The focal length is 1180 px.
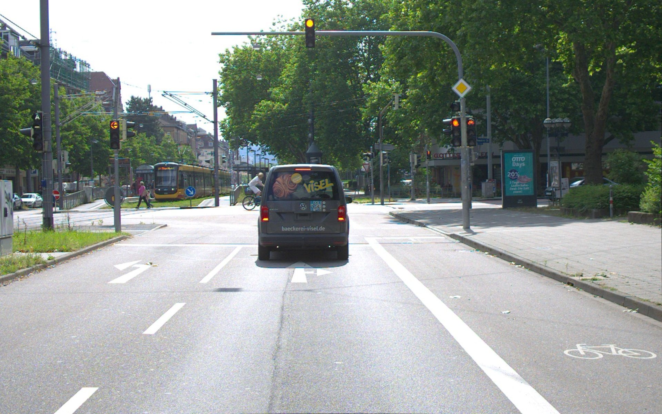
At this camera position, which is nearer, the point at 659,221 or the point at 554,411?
the point at 554,411

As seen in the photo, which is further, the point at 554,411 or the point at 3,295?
the point at 3,295

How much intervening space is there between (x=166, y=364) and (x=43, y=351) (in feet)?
4.57

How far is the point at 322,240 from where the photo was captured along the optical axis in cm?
2189

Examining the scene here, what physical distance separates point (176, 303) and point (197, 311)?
99cm

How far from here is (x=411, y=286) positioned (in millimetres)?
17102

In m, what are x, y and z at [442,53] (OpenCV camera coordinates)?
(5.69, -7.39, 59.14)

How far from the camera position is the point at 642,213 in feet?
103

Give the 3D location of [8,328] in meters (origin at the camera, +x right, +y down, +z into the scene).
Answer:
(-3.34, 1.30, 12.32)

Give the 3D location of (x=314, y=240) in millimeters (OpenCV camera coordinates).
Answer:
(-265, 702, 21899)

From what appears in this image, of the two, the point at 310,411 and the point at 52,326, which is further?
the point at 52,326

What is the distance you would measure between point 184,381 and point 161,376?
35cm

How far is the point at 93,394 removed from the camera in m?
8.47

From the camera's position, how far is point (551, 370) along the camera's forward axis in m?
9.76

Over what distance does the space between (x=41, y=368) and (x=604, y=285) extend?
8891 mm

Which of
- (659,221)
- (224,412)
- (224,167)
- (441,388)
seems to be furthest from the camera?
(224,167)

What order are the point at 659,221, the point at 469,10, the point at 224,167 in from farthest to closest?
the point at 224,167
the point at 469,10
the point at 659,221

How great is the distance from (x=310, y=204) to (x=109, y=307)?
808 cm

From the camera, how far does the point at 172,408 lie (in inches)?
315

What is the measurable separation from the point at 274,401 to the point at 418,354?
98.7 inches

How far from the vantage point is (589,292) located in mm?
16140

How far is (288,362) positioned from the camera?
9925 mm

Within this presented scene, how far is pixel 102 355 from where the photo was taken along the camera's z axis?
10317 mm
